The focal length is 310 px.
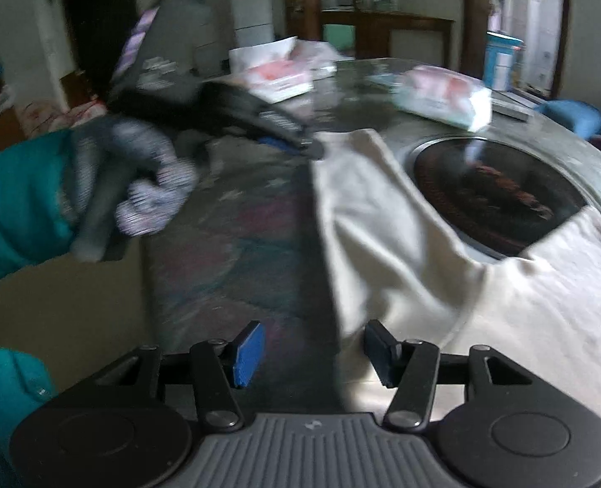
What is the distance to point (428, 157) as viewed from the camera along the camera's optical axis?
12.65 inches

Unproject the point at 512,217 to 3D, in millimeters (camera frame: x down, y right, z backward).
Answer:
(-26, 196, -241)

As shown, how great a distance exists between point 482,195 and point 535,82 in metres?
4.467

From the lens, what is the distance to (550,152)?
331mm

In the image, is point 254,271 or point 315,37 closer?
point 254,271

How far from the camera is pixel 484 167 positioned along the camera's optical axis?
0.998 feet

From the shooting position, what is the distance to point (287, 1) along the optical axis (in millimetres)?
3401

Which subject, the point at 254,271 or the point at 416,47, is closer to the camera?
the point at 254,271

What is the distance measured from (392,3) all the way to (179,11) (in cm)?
261.8

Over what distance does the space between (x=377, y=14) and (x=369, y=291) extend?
7.805ft

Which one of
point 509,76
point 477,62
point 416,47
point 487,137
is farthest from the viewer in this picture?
point 509,76

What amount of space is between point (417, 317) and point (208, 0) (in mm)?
4741

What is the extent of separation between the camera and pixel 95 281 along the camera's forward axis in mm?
230

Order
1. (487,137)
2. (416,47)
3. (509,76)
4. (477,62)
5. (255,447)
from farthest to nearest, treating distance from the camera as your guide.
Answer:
(509,76)
(416,47)
(477,62)
(487,137)
(255,447)

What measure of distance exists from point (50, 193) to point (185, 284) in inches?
4.81

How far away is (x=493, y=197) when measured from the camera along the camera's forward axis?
26.4cm

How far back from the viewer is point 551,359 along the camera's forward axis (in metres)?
0.132

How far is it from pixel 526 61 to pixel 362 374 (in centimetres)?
455.5

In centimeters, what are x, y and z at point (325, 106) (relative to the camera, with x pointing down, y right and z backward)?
(-21.3, 3.7, -44.9)

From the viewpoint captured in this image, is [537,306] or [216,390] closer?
[216,390]

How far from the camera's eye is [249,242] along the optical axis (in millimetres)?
241

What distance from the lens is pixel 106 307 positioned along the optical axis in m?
0.209

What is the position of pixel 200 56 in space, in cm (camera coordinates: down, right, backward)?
(-273.5, -148.6, -378.8)
